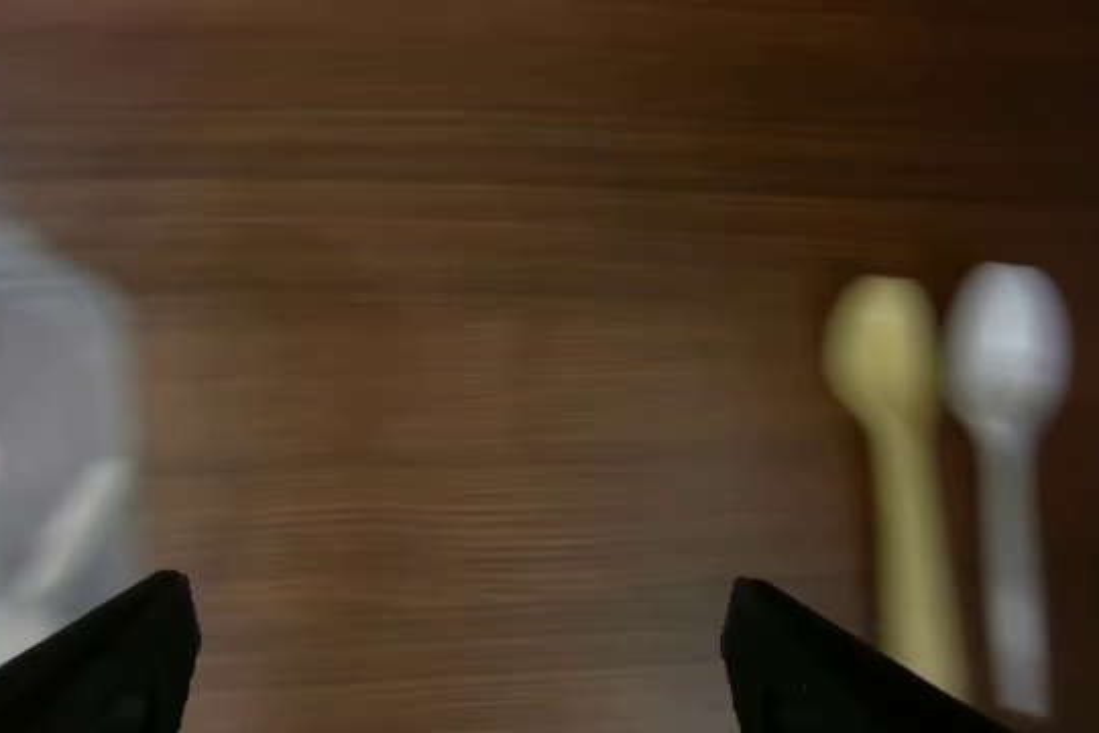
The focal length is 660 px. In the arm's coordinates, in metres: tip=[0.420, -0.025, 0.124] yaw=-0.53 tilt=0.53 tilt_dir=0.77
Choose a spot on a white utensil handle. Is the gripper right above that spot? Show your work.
White utensil handle: at (1008, 497)
Spot straight below the gripper: (399, 496)
Offset right in the image ≈ 0.233 m
Offset up in the image ≈ -0.002 m
Image right, in the arm's axes = (cos(yaw), sin(yaw)) = (cos(-0.53), sin(-0.53)) = (0.863, -0.506)
Image up, in the arm's axes = (-sin(yaw), cos(yaw)) = (0.506, 0.863)
Move = offset right * image right + offset up * image up = 0.233 * (0.863, -0.506) + (-0.002) * (0.506, 0.863) = (0.200, -0.120) m
New position = tip + move = (0.420, -0.025) + (0.200, -0.120) = (0.620, -0.145) m
Distance to move = sqrt(0.200^2 + (-0.120)^2) = 0.233 m
Lined up (within 0.02 m)? 0.233 >= 0.02, so no
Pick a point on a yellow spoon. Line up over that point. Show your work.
Yellow spoon: at (882, 359)
Spot straight below the gripper: (399, 496)
Offset right in the image ≈ 0.174 m
Offset up in the image ≈ 0.050 m
Image right, in the arm's axes = (cos(yaw), sin(yaw)) = (cos(-0.53), sin(-0.53)) = (0.863, -0.506)
Image up, in the arm's axes = (-sin(yaw), cos(yaw)) = (0.506, 0.863)
Move = offset right * image right + offset up * image up = 0.174 * (0.863, -0.506) + 0.050 * (0.506, 0.863) = (0.175, -0.045) m
New position = tip + move = (0.420, -0.025) + (0.175, -0.045) = (0.595, -0.070) m
Distance to move = sqrt(0.175^2 + (-0.045)^2) = 0.181 m
Lined up to begin with (within 0.02 m)? 0.181 >= 0.02, so no
